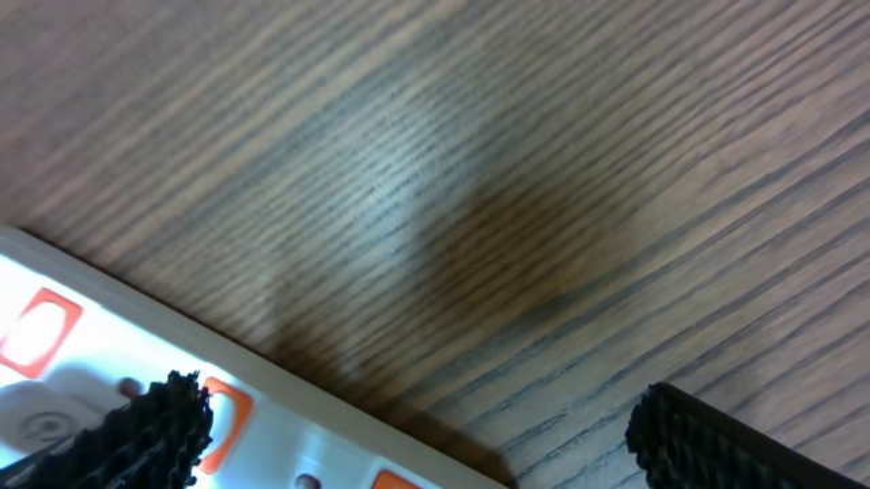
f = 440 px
At what distance from the camera does the orange-rimmed switch at (31, 341) appear? Don't use digits.
Twelve centimetres
Determine if the orange-rimmed switch at (31, 341) is positioned left of the end effector. (yes/no)
Yes
